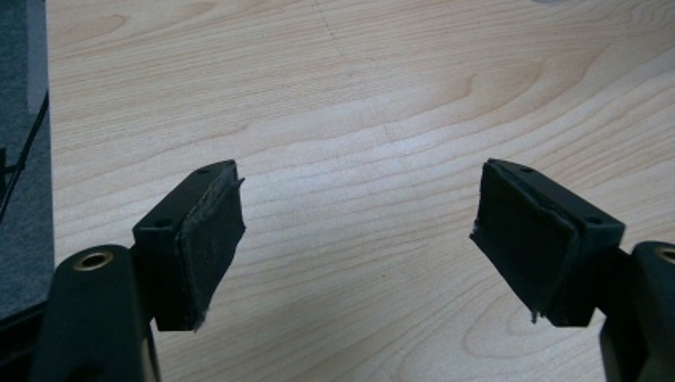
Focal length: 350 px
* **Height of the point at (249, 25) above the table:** 0 cm.
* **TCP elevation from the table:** 6 cm.
